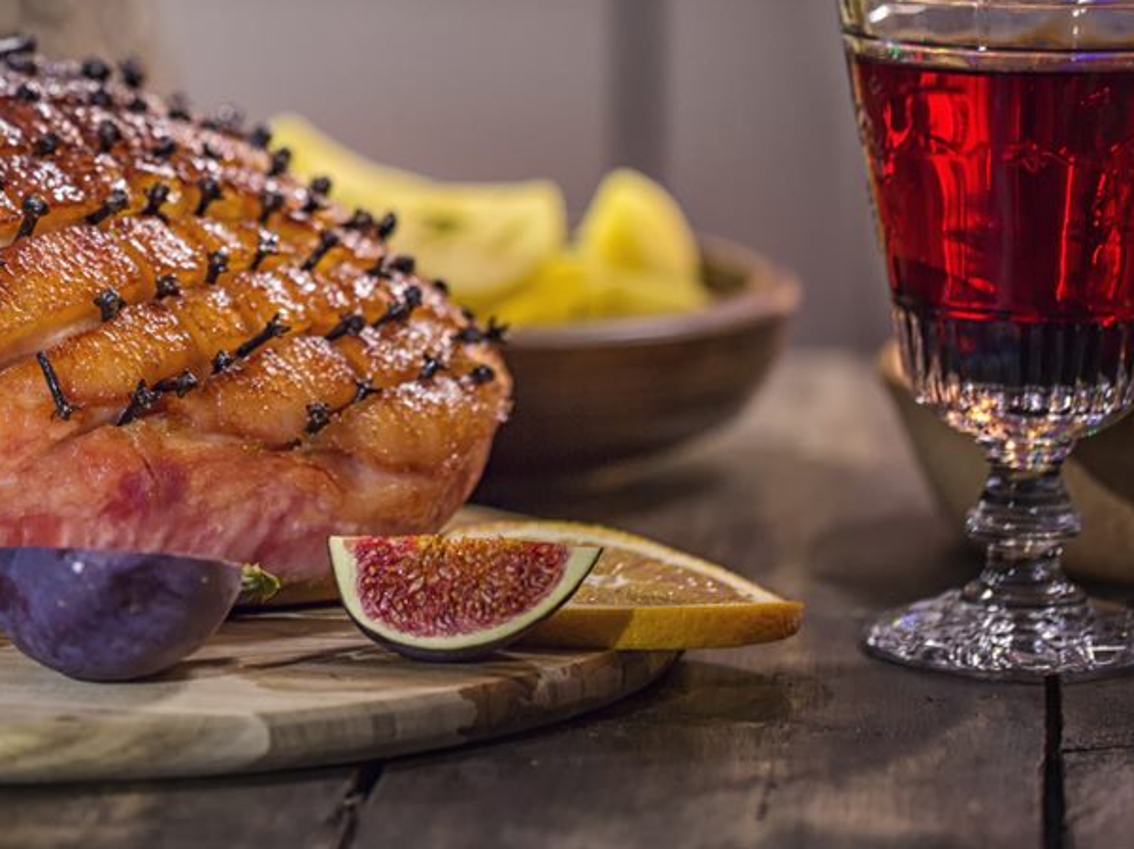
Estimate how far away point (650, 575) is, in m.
1.249
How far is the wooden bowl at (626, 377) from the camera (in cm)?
139.6
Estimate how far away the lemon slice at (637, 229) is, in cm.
149.6
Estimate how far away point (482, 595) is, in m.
1.237
